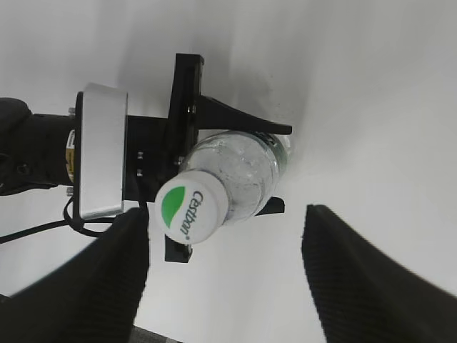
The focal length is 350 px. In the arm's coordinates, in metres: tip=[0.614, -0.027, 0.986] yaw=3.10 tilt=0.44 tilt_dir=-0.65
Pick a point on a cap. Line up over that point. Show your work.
Cap: pixel (187, 211)
Where the gripper would land: (304, 148)
Error right in the image: about -0.023 m
Error up in the image: about 0.000 m
Image right, in the arm's axes = (cos(yaw), sin(yaw)) = (cos(3.10), sin(3.10)) = (-0.999, 0.042)
Image up, in the arm's axes = (-sin(yaw), cos(yaw)) = (-0.042, -0.999)
Move = error right * image right + error up * image up = -0.023 * (-0.999, 0.042) + 0.000 * (-0.042, -0.999) = (0.023, -0.001) m
Goal = tip + move = (0.614, -0.027) + (0.023, -0.001) = (0.637, -0.028) m
Length of the move = sqrt(0.023^2 + (-0.001)^2) = 0.023 m
Lined up before moving (within 0.02 m)? 0.023 >= 0.02, so no
